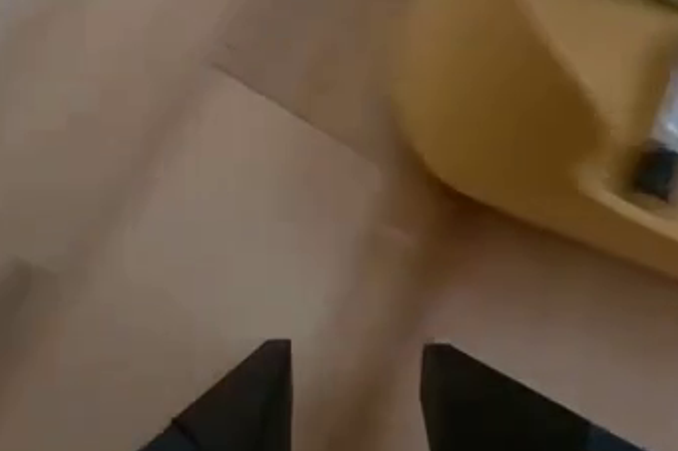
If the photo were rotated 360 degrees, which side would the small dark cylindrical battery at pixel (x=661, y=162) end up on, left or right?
right

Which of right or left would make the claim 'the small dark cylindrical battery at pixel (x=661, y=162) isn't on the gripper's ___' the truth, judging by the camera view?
left

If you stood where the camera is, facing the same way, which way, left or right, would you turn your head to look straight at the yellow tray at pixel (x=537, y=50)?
right

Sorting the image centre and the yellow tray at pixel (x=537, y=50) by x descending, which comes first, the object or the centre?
the object

